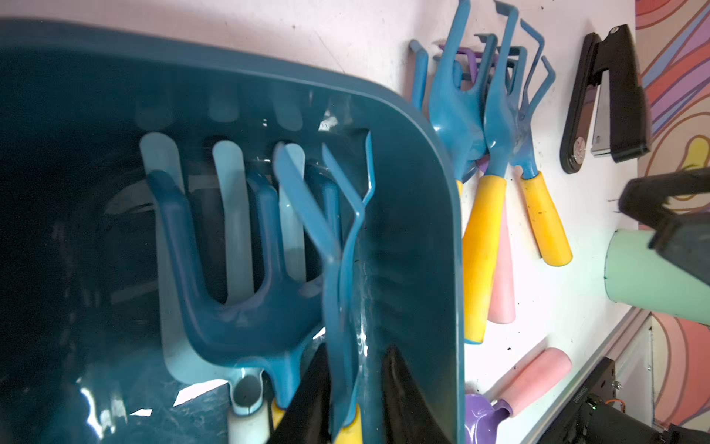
Question: Out of the storage box @ (448, 231) and the surface at (638, 323), which one is the farther away?
Answer: The surface at (638, 323).

Question: what depth is the surface at (175, 235) at
Answer: 9.6 cm.

Question: From this vantage point, how far off is the surface at (178, 230)?
Answer: 9.6 cm.

Question: For this image, is the surface at (632, 228) less than 80 cm away from the camera?
Answer: Yes.

Question: Is the distance from the camera to the surface at (68, 62) smaller than the distance from the camera to the surface at (543, 422)?
Answer: Yes.

Question: How much distance separates the camera from the surface at (276, 111)?
Answer: 8.9 cm.

